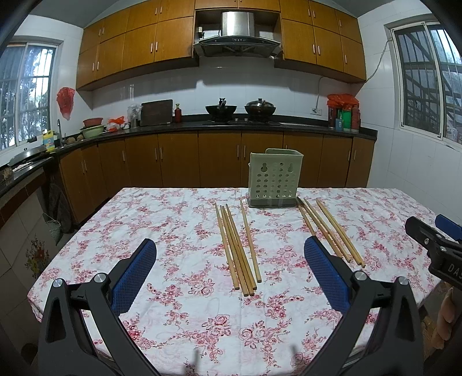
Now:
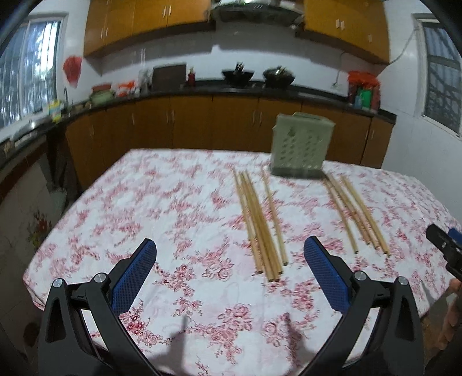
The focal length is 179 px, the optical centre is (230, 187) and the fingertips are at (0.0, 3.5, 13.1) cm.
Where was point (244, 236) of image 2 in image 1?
[223, 260]
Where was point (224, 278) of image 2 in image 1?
[207, 294]
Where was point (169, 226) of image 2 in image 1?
[160, 255]
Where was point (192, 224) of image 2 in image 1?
[179, 252]
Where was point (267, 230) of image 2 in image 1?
[243, 255]
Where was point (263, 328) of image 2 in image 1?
[241, 333]
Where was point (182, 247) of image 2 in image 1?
[171, 271]
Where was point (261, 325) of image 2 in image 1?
[239, 331]
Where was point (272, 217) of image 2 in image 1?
[248, 243]
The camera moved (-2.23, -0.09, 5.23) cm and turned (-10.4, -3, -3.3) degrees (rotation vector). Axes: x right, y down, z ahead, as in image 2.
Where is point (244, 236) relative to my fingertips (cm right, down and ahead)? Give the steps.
Match in image 1: (223, 260)
Lens distortion: small
With the camera's turn undone = (223, 260) rotated by (10.4, 3, 3.3) degrees = (229, 224)
Parallax in x = 229 - 244 = -15 px
Pixels from centre = 229 - 230 = -1 px
Depth = (focal length * move right - pixels from centre * move ahead) / parallax = (179 * (-2.23) - (-1) * 5.23) / (-15) = (-399.17 - (-5.23)) / (-15) = -393.94 / (-15) = 26.3 cm
Right of the camera = (x - centre x) * depth / focal length = (244 - 230) * 26.3 / 179 = 2.1 cm
Down from the camera = (y - centre y) * depth / focal length = (236 - 187) * 26.3 / 179 = 7.2 cm
Offset = (right, down, depth) - fingertips = (2.1, 7.2, 26.3) - (0.0, 3.5, 13.1) = (2.1, 3.7, 13.2) cm
Is that point where the fingertips would close? no
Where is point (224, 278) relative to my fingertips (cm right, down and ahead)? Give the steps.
Match in image 1: (207, 294)
Lens distortion: too large to triangulate
Estimated depth: about 20.1 cm
Right of the camera: about -0.7 cm
Down from the camera: about 11.2 cm
Offset = (right, down, depth) - fingertips = (-0.7, 11.2, 20.1) - (0.0, 3.5, 13.1) = (-0.7, 7.7, 7.0) cm
Is that point where the fingertips would close? no
